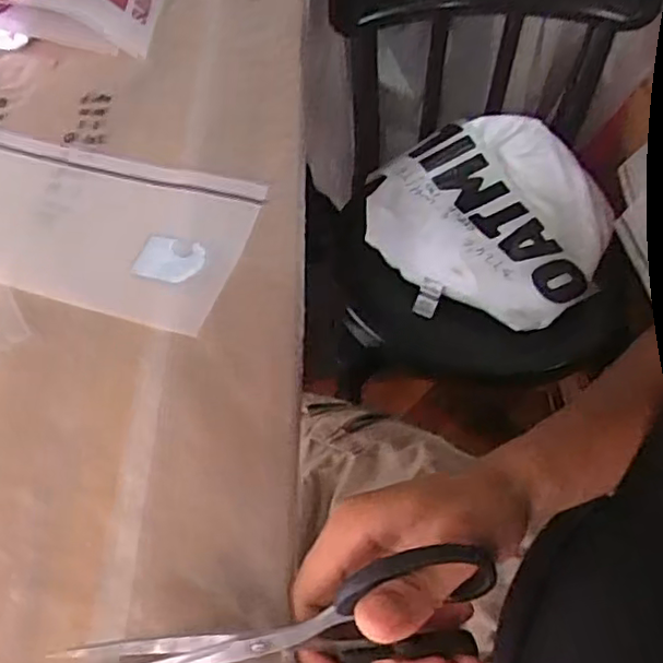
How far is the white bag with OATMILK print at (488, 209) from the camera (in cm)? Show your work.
Edges: (366, 222), (613, 222)
Real size ≈ 32.6 cm
Size in the image = 613 − 366 = 247 px
Focal length ≈ 680 px
Depth = focal length × real size ÷ size in the image = 680 × 32.6 ÷ 247 = 89.7 cm
